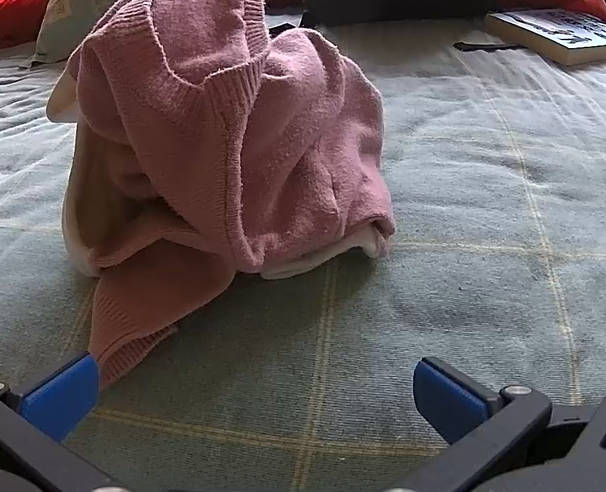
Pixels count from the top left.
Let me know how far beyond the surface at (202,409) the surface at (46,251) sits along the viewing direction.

Roughly 9.3 centimetres

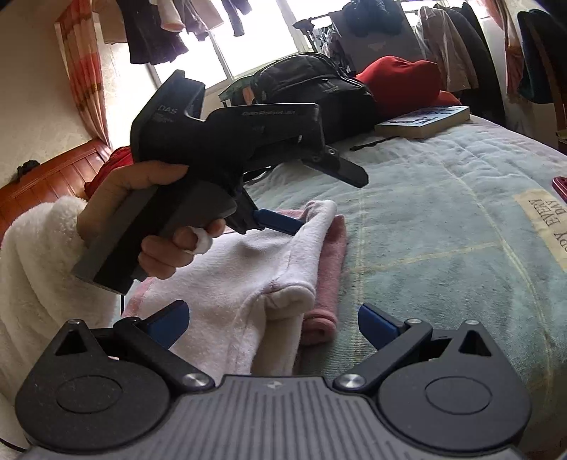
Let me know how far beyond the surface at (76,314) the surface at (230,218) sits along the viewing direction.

Roughly 8.3 centimetres

